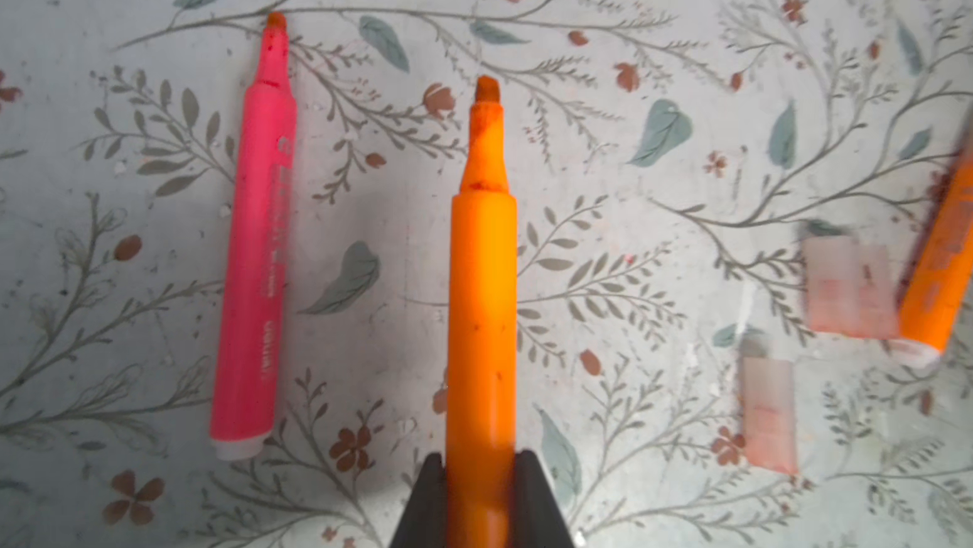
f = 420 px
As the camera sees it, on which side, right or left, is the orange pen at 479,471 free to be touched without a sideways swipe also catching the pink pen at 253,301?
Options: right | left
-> right
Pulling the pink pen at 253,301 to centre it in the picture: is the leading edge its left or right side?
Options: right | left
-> right
